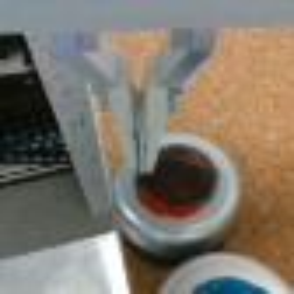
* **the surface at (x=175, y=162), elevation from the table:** 1.6 inches
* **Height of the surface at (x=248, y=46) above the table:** 0.0 inches
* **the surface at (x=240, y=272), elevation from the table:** 1.5 inches
